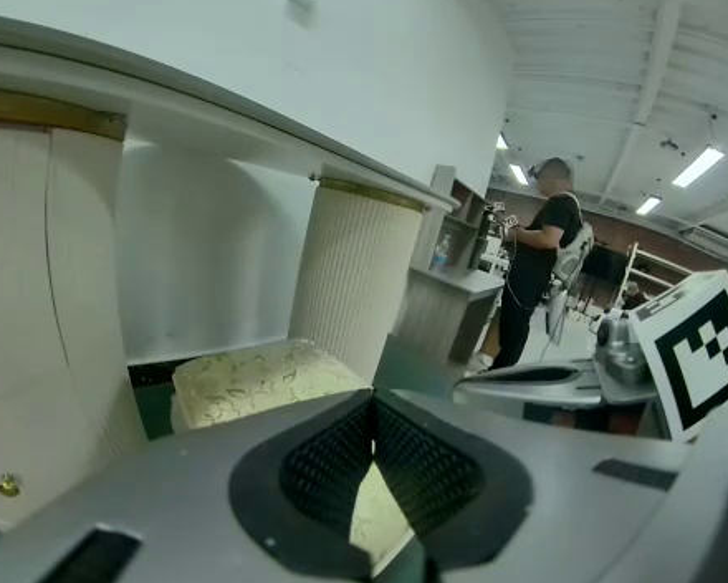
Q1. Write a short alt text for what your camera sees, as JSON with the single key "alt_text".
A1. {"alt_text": "View past a gripper toward cream-coloured furniture, with a person wearing a backpack standing in a large room with ceiling lights."}

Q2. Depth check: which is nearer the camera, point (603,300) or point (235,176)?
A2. point (235,176)

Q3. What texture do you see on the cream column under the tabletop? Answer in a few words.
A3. Vertical ridges or fluting

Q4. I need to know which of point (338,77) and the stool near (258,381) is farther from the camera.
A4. point (338,77)

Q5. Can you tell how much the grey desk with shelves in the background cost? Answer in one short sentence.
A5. No, I can't tell its price from this photo.

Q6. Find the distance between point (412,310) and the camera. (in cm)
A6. 159.2 cm

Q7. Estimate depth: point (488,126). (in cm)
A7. 165.0 cm

